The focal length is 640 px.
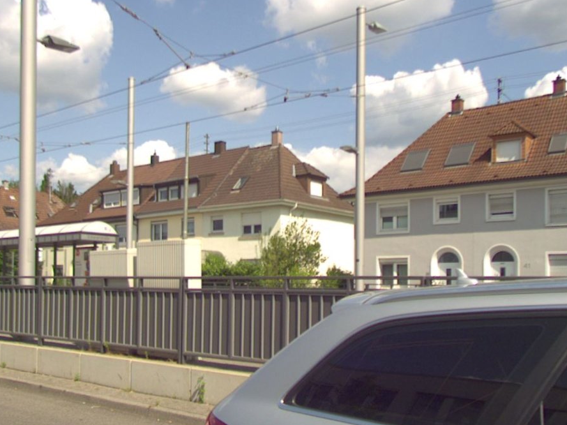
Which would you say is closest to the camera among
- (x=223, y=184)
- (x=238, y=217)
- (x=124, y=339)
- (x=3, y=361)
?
(x=124, y=339)

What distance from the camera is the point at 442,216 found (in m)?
34.5

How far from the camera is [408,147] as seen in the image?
3705 cm

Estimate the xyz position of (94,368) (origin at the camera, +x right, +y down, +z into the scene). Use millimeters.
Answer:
(-2338, 1861, 7542)

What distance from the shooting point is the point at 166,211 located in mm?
43636

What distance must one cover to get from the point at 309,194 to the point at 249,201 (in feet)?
15.3

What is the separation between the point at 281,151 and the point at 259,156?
1661 millimetres

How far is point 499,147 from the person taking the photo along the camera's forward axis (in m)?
32.6

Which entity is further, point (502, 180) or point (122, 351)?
point (502, 180)

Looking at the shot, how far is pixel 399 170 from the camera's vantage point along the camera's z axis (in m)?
35.8

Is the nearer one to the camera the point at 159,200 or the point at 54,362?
the point at 54,362

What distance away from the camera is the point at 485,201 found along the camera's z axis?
3161cm

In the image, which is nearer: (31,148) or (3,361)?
(3,361)

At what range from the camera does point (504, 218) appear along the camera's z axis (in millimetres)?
31000

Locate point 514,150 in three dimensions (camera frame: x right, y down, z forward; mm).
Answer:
(10934, -2827, 32249)

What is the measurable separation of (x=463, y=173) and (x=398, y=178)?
354 cm

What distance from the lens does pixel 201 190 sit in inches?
1733

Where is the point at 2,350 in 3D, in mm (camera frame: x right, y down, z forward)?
(-4105, 1947, 8841)

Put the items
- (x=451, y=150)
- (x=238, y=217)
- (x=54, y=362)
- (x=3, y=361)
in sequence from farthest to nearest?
(x=238, y=217) > (x=451, y=150) > (x=3, y=361) > (x=54, y=362)

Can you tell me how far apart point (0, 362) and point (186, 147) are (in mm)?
29348

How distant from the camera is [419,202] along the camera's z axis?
3347 centimetres

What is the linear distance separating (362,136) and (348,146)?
0.97 meters

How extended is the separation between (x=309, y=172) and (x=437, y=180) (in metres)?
11.0
